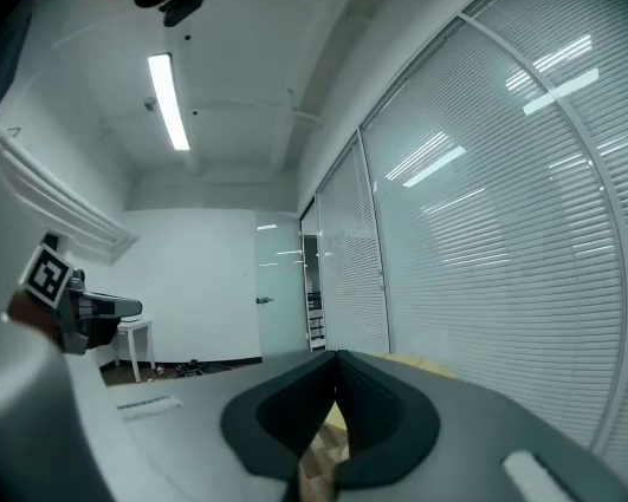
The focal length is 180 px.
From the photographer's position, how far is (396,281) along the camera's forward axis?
952 millimetres

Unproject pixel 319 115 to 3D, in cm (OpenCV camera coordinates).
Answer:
(3.6, -178.6, 205.9)

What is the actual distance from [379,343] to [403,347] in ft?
0.78

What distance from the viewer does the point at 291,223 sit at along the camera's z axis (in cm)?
294.1

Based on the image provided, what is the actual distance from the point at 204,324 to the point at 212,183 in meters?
2.19

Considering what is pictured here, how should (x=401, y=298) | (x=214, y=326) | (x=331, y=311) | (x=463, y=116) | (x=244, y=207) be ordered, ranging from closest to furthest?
(x=463, y=116), (x=401, y=298), (x=331, y=311), (x=214, y=326), (x=244, y=207)

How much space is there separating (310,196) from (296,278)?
49.87 inches

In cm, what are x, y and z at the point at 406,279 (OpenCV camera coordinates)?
(50.2, 15.2, 88.6)

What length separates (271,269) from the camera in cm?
272.6

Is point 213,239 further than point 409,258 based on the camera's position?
Yes

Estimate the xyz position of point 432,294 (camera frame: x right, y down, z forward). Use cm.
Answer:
(55.8, 20.4, 72.1)

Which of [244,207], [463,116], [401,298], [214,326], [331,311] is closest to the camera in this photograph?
[463,116]

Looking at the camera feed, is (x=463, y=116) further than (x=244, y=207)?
No

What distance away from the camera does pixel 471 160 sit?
1.716ft

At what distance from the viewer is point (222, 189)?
2762 millimetres

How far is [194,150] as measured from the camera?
2363 millimetres

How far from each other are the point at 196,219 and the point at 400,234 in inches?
112.18

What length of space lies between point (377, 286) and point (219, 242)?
241.2 centimetres

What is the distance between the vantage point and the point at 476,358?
1.547 feet

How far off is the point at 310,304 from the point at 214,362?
1.73m

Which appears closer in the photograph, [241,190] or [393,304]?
[393,304]

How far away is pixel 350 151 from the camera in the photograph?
55.91 inches

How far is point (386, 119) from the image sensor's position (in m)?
0.99
